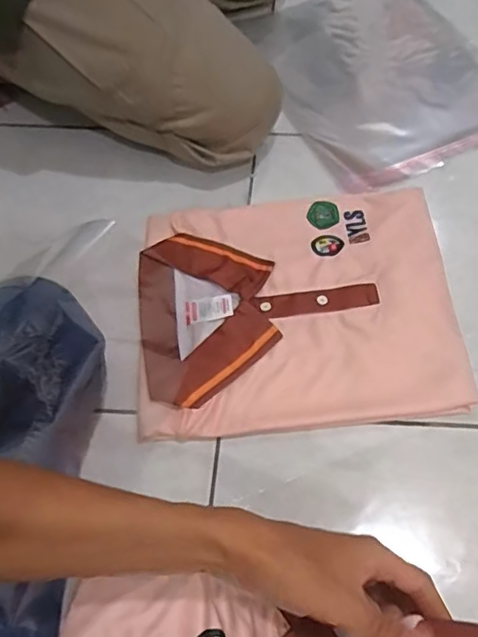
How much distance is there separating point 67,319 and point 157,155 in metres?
0.324

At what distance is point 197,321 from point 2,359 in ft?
0.635

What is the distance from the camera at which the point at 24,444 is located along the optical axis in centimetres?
44.9

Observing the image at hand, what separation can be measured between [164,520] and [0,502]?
9.4 cm

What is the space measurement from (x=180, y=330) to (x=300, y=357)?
12.7 cm

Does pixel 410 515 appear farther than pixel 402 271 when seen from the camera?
No

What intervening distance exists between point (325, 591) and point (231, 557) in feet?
0.207

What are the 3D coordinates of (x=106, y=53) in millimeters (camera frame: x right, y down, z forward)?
(-126, -255, 570)

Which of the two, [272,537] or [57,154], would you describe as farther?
[57,154]

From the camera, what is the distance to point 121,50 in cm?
56.8

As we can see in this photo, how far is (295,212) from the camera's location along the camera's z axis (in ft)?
2.184

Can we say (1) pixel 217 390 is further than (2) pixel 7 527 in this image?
Yes

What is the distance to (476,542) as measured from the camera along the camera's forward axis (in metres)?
0.453

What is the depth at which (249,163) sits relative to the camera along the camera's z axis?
27.23 inches

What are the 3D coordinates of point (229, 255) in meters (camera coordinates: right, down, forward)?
(-0.008, -0.069, 0.625)

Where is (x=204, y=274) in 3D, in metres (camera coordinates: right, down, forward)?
(-0.036, -0.046, 0.614)

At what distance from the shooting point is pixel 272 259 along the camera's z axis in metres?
0.624

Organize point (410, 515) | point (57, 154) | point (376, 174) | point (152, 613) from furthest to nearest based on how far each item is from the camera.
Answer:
1. point (57, 154)
2. point (376, 174)
3. point (410, 515)
4. point (152, 613)

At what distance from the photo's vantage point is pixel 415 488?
48.6cm

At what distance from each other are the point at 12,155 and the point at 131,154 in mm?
163

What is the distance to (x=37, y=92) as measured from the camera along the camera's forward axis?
62.0cm

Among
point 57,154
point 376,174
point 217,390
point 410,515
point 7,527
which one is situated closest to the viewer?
point 7,527

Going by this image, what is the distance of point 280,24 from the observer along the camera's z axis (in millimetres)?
888
